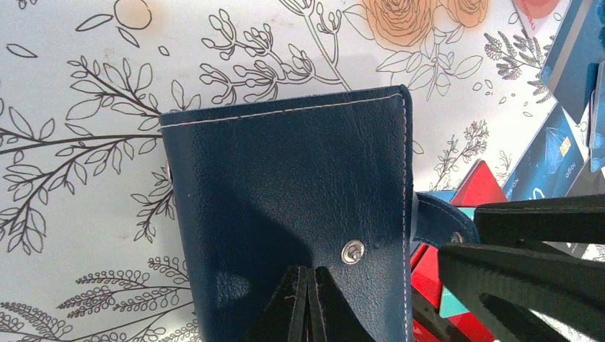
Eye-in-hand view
I want to know how far the surface at (551, 107) is from the camera.
=> The distance from the camera to the surface at (551, 107) is 7.0 inches.
What's the camera's distance to the surface at (47, 18)?
=> The distance between the camera and the surface at (47, 18) comes out to 3.0 inches.
Work out how far the surface at (565, 75) is from the camera's viewpoint.
=> The z-distance from the camera to the surface at (565, 75) is 7.1 inches.
What depth does the camera see the surface at (523, 146) at?
=> The z-distance from the camera to the surface at (523, 146) is 6.7 inches.
Identify whichever of the surface at (409, 78) and the surface at (137, 41) lies farther from the camera.
=> As for the surface at (409, 78) and the surface at (137, 41), the farther away is the surface at (409, 78).
Camera distance of the surface at (381, 227)?
=> The distance from the camera to the surface at (381, 227) is 4.2 inches.
